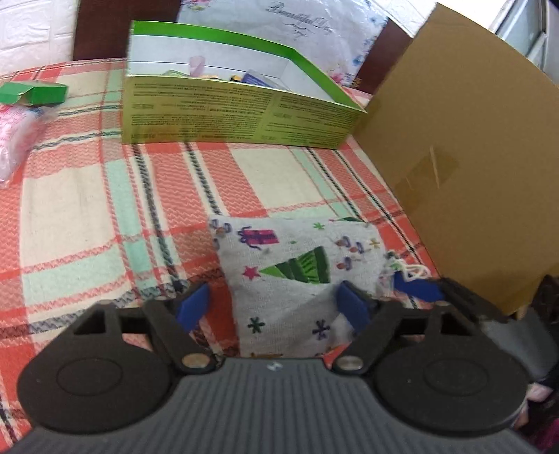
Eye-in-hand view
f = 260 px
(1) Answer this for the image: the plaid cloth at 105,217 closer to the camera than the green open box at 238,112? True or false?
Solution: true
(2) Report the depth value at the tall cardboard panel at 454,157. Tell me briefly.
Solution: 24.7 centimeters or so.
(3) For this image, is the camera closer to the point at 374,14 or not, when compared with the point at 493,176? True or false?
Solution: false
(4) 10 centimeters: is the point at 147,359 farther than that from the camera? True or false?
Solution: false
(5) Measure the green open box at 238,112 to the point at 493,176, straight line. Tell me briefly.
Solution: Roughly 27.9 centimeters.
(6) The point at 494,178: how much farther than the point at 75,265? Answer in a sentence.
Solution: It's 7.9 centimeters farther away.
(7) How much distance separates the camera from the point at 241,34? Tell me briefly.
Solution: Roughly 32.4 centimeters from the viewpoint.
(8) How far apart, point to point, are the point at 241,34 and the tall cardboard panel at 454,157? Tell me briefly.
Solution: Best guess: 34.9 centimeters.
